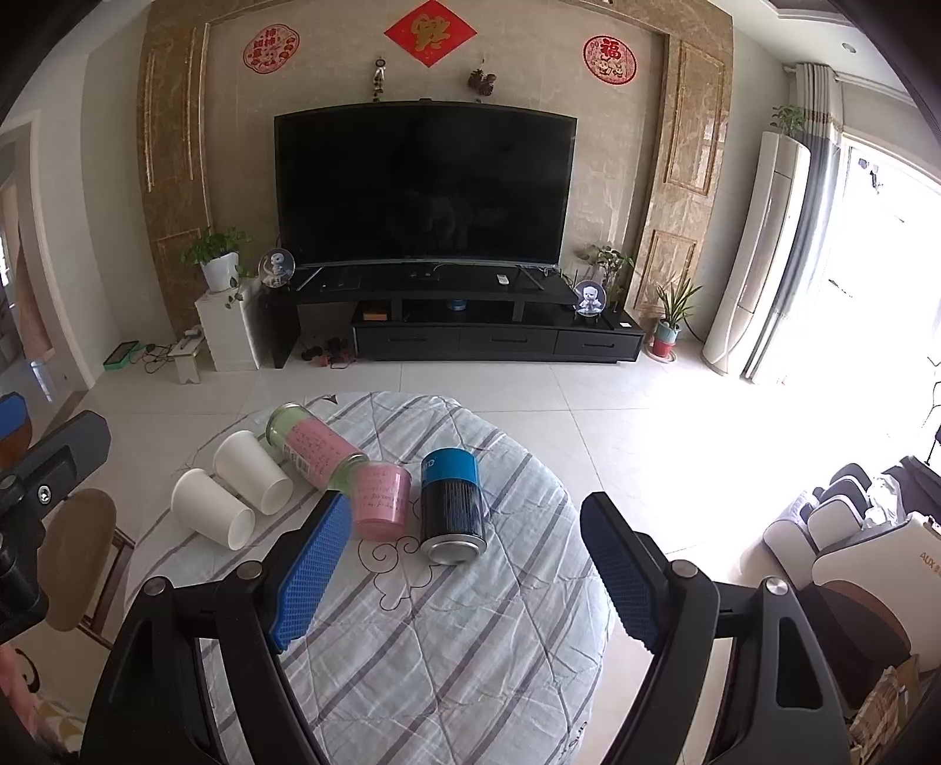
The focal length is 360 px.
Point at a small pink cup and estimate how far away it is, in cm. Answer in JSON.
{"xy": [380, 495], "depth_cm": 34.8}
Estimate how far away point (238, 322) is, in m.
1.55
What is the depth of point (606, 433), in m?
1.55
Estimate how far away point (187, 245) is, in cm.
146.5
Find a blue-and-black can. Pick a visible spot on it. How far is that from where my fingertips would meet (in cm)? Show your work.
Where the fingertips would meet: at (466, 503), depth ≈ 12.9 cm
Blue-and-black can: at (452, 500), depth ≈ 34.3 cm
Forward = object depth − fingertip depth = 34.3 − 12.9 = 21.4 cm
Right of the fingertips ≈ -1.2 cm
Down from the fingertips ≈ 5.7 cm
Distance = √(forward² + right² + down²) = √(21.4² + (-1.2)² + 5.7²) = 22.2 cm
